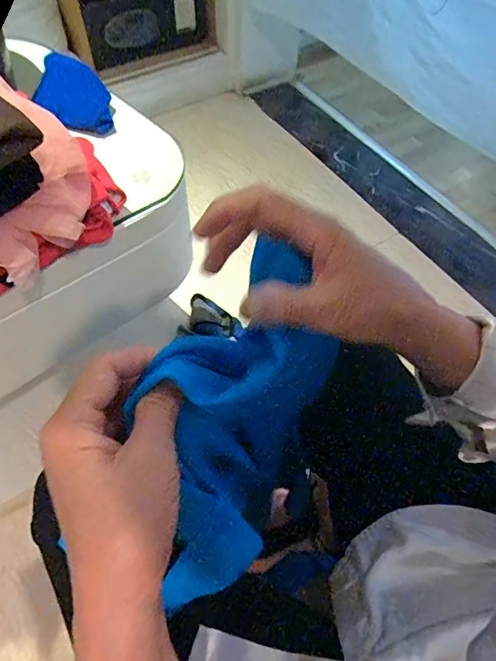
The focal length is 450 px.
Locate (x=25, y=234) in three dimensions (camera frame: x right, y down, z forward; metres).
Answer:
(-0.214, -0.093, 0.430)

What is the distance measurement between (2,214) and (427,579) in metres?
0.479

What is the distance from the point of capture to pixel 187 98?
168.2cm

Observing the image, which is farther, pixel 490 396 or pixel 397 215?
pixel 397 215

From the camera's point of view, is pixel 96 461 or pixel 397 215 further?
pixel 397 215

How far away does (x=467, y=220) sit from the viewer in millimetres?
1327

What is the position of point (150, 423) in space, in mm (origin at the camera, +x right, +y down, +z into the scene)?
(-49, 47, 226)

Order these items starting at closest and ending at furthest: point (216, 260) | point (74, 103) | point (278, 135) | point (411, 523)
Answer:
point (216, 260) < point (411, 523) < point (74, 103) < point (278, 135)

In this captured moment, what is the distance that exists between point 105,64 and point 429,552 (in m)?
1.791

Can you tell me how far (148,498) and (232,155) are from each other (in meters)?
1.292

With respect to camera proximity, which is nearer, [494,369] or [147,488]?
[147,488]

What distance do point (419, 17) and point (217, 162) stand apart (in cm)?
63.1

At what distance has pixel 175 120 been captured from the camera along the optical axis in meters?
1.758

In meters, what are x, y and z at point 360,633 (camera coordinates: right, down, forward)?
(0.077, 0.207, 0.306)

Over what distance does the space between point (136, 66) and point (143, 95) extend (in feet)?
0.368

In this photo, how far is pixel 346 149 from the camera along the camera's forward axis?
4.825 feet

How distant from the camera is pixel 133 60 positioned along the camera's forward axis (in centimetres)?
157.4

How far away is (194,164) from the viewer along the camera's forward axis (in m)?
1.391

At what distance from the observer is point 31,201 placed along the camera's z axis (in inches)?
16.86

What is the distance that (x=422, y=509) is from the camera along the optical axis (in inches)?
15.20

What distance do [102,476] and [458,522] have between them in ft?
1.028

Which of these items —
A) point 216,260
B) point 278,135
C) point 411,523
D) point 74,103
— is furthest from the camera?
point 278,135

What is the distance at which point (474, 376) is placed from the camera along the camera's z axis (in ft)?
0.912
